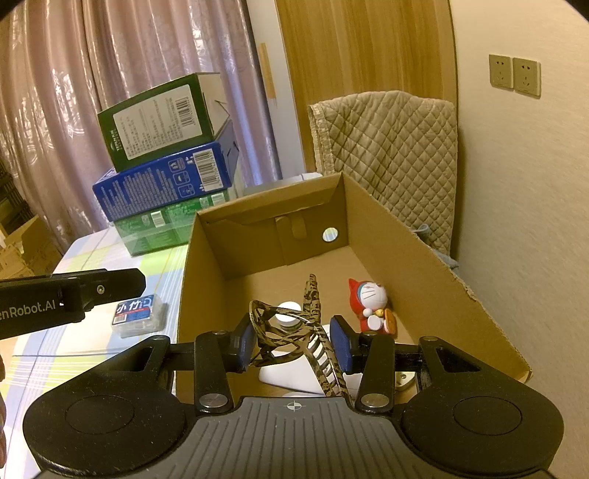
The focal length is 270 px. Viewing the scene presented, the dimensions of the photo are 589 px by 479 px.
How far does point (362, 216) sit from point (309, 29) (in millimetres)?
493

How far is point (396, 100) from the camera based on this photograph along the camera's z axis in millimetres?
573

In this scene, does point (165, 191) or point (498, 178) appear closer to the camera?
point (165, 191)

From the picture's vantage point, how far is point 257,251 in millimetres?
404

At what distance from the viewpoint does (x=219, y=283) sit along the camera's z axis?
372 mm

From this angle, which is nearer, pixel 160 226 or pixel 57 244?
pixel 160 226

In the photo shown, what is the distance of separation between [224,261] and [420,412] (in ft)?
1.23

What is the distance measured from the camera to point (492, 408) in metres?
0.04

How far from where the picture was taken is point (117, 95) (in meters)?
1.05

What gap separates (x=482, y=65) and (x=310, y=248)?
68.2 centimetres

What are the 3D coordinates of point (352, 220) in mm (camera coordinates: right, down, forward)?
(84, -51, 390)

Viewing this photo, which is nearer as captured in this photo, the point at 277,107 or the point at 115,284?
the point at 115,284

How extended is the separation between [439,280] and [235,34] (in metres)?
1.45

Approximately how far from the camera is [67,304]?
0.09 meters

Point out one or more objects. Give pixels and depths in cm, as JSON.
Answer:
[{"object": "open cardboard box", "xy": [405, 258], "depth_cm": 25.7}, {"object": "case", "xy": [138, 313], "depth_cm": 35.5}]

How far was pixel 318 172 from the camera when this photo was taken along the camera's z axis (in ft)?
2.29

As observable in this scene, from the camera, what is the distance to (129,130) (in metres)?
0.38

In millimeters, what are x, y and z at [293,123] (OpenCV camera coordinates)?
(-2, -354, 685)
